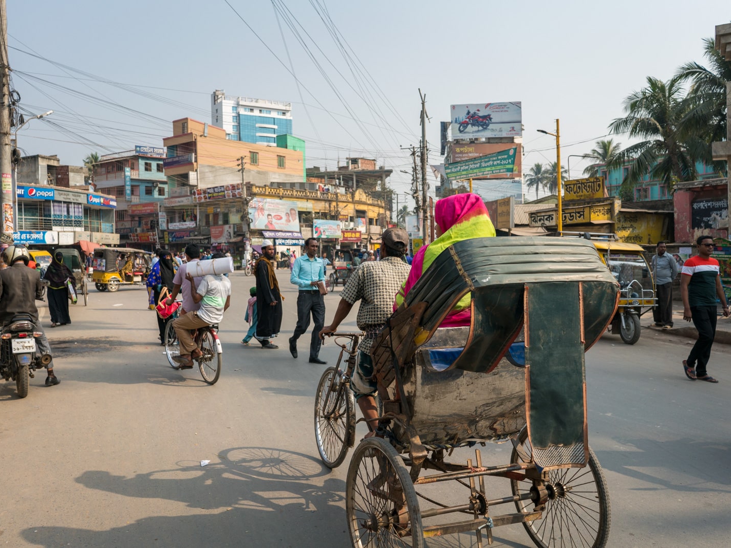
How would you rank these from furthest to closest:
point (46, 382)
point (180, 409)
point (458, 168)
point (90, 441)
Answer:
1. point (458, 168)
2. point (46, 382)
3. point (180, 409)
4. point (90, 441)

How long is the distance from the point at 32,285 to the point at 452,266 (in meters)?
6.30

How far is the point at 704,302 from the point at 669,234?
20630 mm

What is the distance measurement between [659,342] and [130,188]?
62524 mm

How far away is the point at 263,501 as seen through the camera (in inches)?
156

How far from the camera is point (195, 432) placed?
547cm

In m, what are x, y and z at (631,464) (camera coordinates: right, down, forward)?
(2.03, 1.45, 4.56)

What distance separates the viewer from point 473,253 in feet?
8.45

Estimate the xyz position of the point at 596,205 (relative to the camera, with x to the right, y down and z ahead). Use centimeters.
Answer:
(951, -282, 2462)

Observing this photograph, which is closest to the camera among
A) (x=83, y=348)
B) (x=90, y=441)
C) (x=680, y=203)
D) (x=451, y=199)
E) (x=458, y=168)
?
(x=451, y=199)

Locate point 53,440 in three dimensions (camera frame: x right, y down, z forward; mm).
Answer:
(-2747, 1466, 5294)

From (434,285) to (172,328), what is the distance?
21.8 feet

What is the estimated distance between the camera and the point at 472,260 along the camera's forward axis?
255 cm

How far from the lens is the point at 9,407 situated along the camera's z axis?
647cm

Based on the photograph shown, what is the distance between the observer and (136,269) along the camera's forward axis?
30.0 metres

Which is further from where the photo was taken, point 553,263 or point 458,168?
point 458,168

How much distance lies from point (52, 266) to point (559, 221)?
724 inches

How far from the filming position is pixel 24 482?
4319 millimetres

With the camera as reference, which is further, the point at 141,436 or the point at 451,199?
the point at 141,436

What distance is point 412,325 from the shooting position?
2.86 m

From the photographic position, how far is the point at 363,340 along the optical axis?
13.0 ft

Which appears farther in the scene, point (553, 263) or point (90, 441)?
point (90, 441)

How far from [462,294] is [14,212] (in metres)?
17.9
